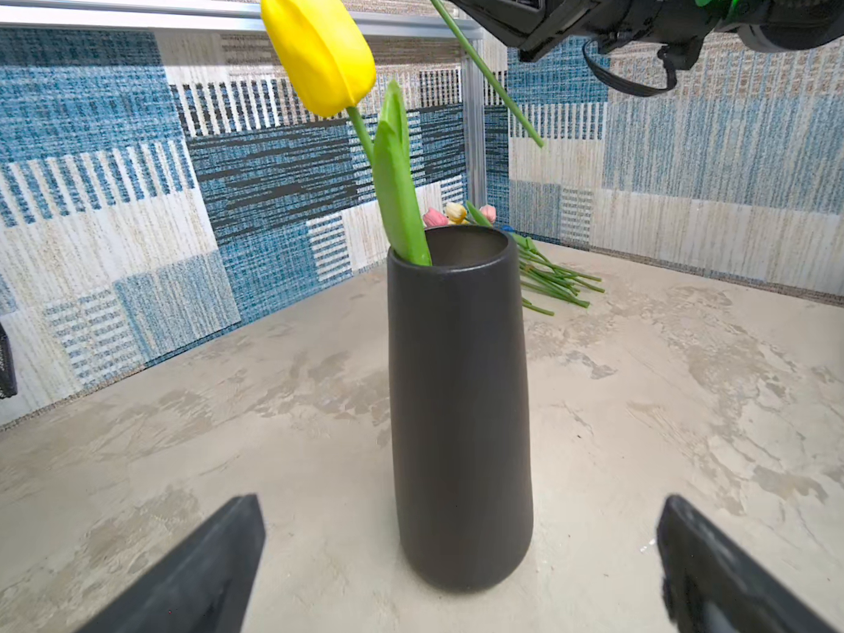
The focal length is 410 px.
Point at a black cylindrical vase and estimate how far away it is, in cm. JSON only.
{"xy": [456, 303], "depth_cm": 19.8}
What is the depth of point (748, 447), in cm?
36.0
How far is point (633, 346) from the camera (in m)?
0.50
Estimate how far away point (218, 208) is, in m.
0.59
